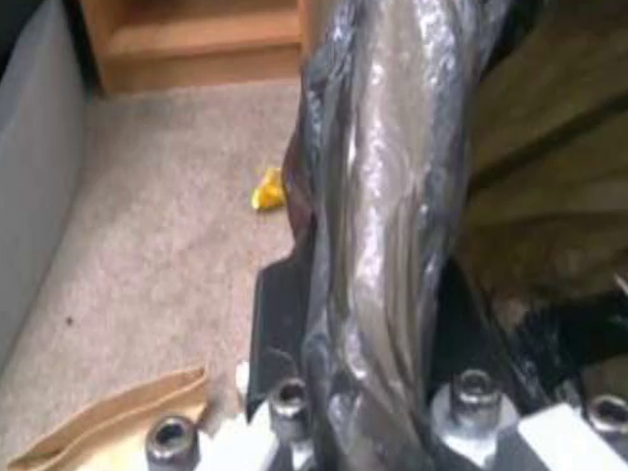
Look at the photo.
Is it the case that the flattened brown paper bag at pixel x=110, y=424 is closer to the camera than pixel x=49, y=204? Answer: yes
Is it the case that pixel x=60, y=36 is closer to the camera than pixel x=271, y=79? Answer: yes
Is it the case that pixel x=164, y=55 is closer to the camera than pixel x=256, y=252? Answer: no
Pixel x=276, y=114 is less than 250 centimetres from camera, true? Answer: yes
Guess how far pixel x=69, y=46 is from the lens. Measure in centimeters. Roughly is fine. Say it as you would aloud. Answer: one hundred six centimetres
